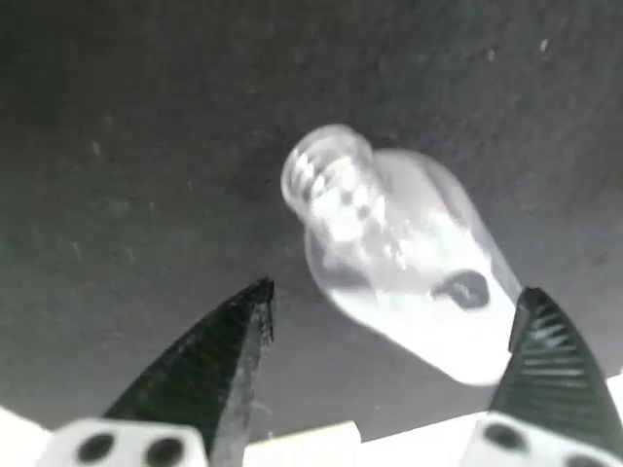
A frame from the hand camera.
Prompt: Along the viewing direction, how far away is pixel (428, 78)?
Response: The camera is 10.0cm from pixel (428, 78).

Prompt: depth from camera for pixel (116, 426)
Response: 7.6cm.

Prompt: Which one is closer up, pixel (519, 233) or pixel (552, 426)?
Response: I'd say pixel (552, 426).

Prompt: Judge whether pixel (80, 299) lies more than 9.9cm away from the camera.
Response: yes

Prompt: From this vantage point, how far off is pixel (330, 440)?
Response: I'd say 26.1cm.

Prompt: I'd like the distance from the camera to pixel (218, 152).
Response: 10.1cm.

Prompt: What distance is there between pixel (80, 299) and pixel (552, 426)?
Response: I'd say 12.4cm.

